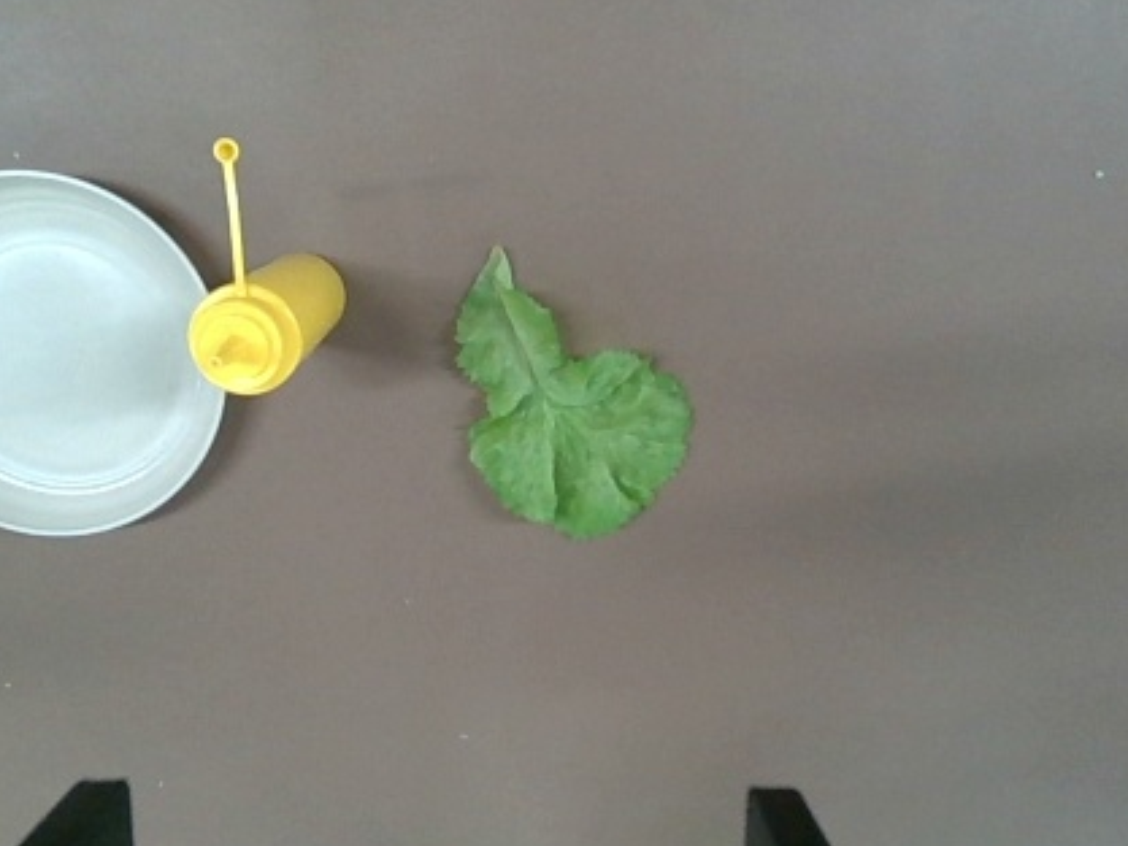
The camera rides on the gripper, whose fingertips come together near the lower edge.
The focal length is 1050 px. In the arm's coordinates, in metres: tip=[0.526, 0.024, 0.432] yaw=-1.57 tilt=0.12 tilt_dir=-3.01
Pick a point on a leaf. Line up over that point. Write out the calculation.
Leaf: pixel (580, 439)
Spot straight below the gripper: (478, 365)
Gap right in the image: about 0.057 m
Gap up in the image: about -0.044 m
Image right, in the arm's axes = (cos(yaw), sin(yaw)) = (cos(-1.57), sin(-1.57)) = (0.001, -1.000)
Image up, in the arm's axes = (-sin(yaw), cos(yaw)) = (1.000, 0.001)
Move = gap right * image right + gap up * image up = 0.057 * (0.001, -1.000) + (-0.044) * (1.000, 0.001) = (-0.044, -0.057) m
Goal = tip + move = (0.526, 0.024) + (-0.044, -0.057) = (0.482, -0.033) m
Distance to move = sqrt((-0.044)^2 + (-0.057)^2) = 0.072 m
Lined up before moving (within 0.02 m)? 0.072 >= 0.02, so no
